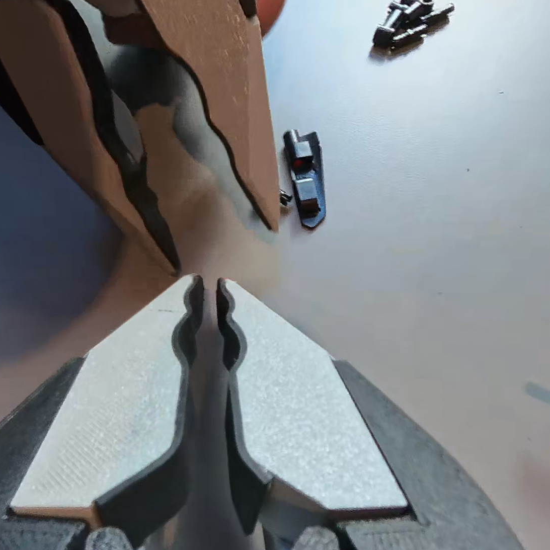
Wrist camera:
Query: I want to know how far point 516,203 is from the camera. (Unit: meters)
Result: 0.179
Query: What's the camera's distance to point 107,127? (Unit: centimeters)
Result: 14.1
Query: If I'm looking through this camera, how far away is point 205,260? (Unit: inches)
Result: 6.8
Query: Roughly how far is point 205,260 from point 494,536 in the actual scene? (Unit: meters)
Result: 0.134
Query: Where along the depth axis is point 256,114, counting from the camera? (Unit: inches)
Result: 5.3
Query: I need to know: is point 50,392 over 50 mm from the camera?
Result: Yes.
